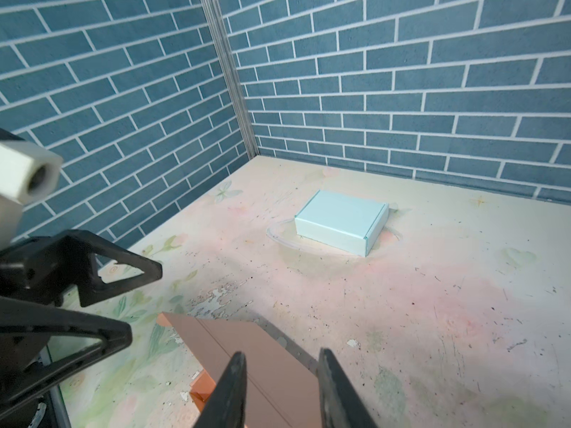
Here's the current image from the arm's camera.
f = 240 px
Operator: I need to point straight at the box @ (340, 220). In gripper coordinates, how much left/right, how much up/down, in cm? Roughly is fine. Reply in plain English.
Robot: Aligning the claw with the box @ (340, 220) in gripper coordinates takes 12 cm to the right and 11 cm down.
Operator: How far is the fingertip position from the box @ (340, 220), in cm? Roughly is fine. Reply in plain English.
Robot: Straight-line range from the fingertips to the box @ (340, 220): 38 cm.
